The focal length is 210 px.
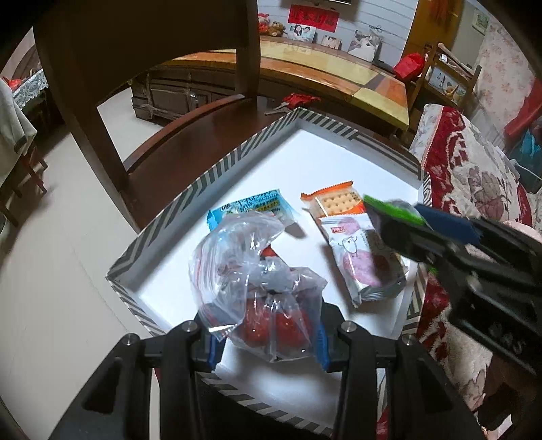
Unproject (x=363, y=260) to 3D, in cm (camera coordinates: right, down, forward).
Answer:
(7.0, 2.0, 14.2)

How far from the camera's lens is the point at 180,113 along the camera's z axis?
82.1 cm

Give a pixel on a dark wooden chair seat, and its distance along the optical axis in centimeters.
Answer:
(190, 142), 26.9 centimeters

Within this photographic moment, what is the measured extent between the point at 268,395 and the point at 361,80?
0.84 m

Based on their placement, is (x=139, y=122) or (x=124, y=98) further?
(x=124, y=98)

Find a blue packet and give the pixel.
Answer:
(252, 207)

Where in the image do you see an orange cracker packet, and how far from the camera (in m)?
(335, 201), 0.196 m

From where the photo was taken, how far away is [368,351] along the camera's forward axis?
0.06 metres

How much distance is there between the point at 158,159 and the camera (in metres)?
0.25

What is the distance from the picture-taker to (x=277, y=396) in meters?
0.12

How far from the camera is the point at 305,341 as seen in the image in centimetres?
8.0

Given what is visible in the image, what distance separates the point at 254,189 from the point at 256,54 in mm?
298

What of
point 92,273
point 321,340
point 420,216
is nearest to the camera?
point 321,340

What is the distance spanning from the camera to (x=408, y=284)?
0.17m

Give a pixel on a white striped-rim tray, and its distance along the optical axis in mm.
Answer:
[204,184], 185 mm

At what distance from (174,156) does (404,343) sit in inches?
11.90

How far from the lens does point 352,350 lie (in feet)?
0.21

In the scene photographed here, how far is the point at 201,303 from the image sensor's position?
8.1cm

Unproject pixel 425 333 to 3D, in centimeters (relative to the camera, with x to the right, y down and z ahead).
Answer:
(17.7, 11.3, 16.3)

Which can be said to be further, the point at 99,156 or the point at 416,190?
the point at 416,190

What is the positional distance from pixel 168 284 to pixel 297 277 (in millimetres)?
120
